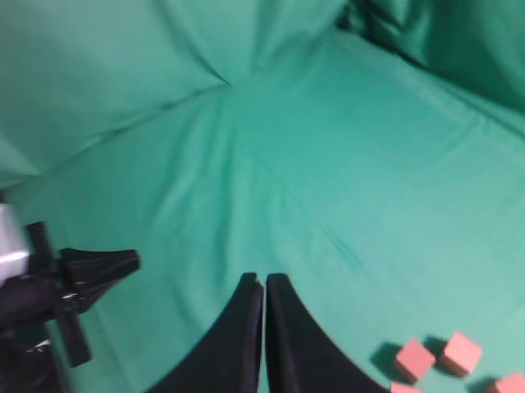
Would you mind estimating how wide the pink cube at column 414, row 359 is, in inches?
1.5
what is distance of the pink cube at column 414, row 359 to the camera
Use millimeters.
432
